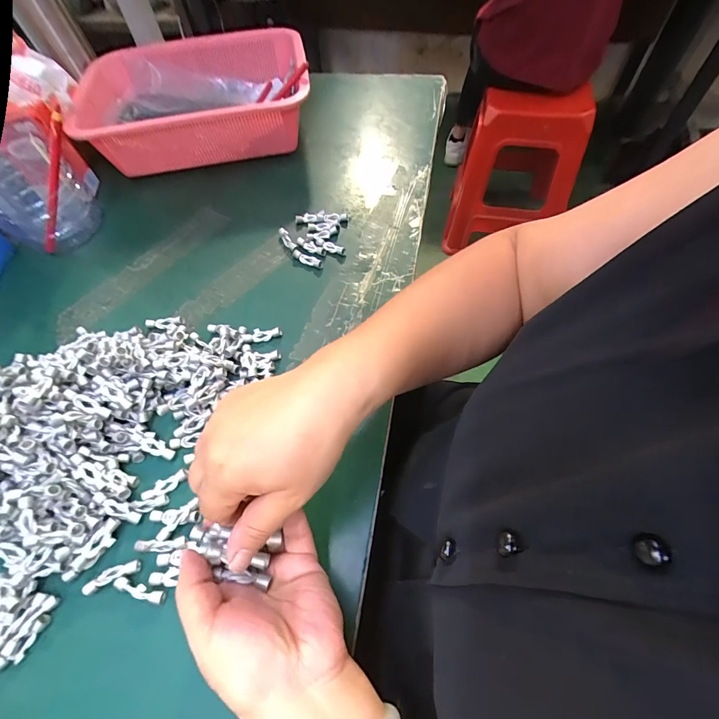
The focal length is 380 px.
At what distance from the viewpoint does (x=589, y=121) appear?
1.066 metres

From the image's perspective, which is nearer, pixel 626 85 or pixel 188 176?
pixel 188 176

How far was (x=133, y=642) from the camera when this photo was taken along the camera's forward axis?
0.260 metres

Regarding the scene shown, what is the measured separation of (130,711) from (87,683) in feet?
0.121

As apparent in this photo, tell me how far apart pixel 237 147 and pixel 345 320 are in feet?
0.993

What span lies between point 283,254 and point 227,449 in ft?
0.966

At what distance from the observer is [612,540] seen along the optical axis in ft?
0.437

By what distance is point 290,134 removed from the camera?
49.9cm

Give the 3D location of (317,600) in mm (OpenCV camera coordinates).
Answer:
(-24, 137, 218)

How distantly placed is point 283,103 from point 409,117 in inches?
7.81

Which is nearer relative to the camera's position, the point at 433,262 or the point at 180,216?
the point at 180,216

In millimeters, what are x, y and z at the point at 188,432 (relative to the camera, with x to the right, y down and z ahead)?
(-148, 63, 329)

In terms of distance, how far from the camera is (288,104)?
0.455 m

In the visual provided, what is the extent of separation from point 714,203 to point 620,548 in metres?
0.149

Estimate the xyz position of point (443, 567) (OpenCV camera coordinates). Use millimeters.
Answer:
(42, 105, 193)

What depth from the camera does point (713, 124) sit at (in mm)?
1556

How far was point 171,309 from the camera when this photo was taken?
40.8 cm

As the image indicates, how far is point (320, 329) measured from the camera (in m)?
0.385

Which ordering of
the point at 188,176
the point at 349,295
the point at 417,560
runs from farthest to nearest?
the point at 188,176
the point at 349,295
the point at 417,560

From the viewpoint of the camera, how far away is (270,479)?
199mm

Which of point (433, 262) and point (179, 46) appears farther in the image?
point (433, 262)

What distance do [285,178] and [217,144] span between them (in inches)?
3.67

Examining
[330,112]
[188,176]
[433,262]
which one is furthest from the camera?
[433,262]
